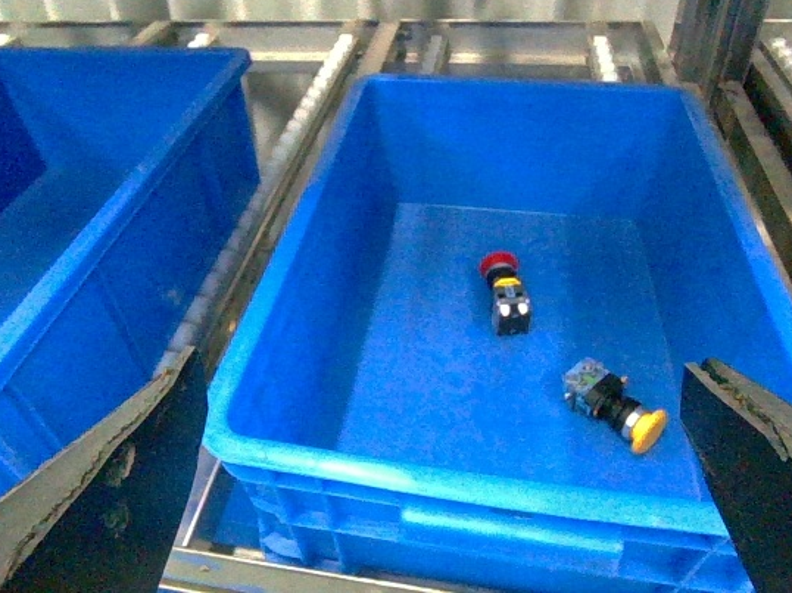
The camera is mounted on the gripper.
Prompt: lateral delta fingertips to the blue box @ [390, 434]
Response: left by 1.1 cm

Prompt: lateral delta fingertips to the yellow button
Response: right by 18.5 cm

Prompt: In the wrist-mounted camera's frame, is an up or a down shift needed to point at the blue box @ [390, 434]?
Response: down

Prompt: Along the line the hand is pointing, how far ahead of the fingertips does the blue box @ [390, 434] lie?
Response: 26.0 cm

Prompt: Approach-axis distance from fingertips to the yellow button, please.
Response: 23.9 cm

